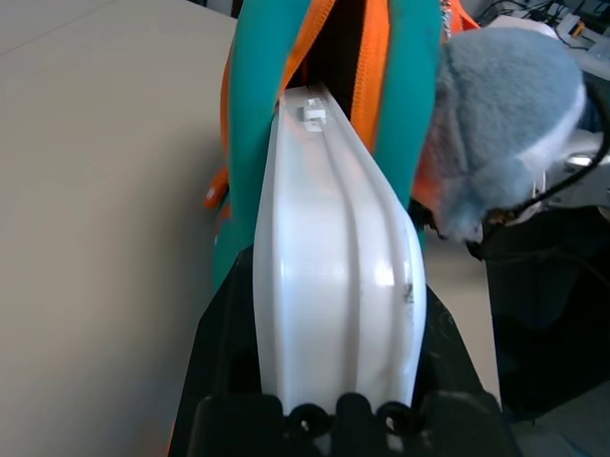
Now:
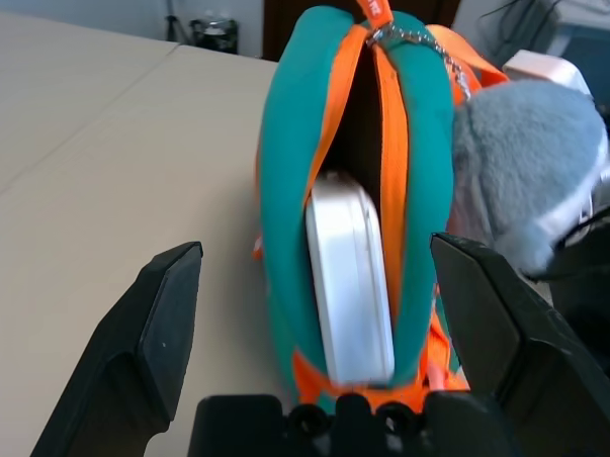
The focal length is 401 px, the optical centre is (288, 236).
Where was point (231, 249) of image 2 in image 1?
[179, 198]
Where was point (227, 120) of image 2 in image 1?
[190, 71]
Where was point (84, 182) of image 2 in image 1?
[21, 106]
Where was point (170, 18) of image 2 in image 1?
out of view
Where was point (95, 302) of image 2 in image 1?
[19, 232]
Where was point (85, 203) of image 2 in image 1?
[19, 128]
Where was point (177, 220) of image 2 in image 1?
[124, 161]
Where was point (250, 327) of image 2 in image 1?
[191, 277]
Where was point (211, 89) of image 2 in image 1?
[177, 38]
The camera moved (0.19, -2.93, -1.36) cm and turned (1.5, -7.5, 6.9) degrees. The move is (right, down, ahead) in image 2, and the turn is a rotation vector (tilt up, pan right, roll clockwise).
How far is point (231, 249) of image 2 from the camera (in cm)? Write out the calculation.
Match in image 1: (179, 198)
Lens distortion: small
Corrected for the turn = (179, 198) rotated by (-1.5, 7.5, -6.9) degrees = (231, 219)
Disparity in y = 219 - 249 = -30 px
Pixels from centre = 219 - 236 = -17 px
Depth = (focal length * move down - pixels from centre * move ahead) / disparity = (401 * (-2.93) - (-17) * (-1.36)) / (-30) = (-1174.93 - 23.12) / (-30) = -1198.05 / (-30) = 39.9 cm
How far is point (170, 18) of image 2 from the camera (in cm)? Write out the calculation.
Match in image 1: out of view, so can't triangulate
Depth: about 233.6 cm
